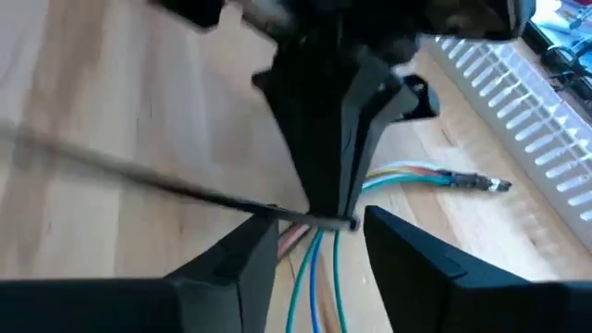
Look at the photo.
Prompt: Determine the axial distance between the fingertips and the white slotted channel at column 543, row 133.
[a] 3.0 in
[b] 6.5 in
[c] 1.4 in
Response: b

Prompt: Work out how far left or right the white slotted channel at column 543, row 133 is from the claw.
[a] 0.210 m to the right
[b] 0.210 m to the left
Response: a

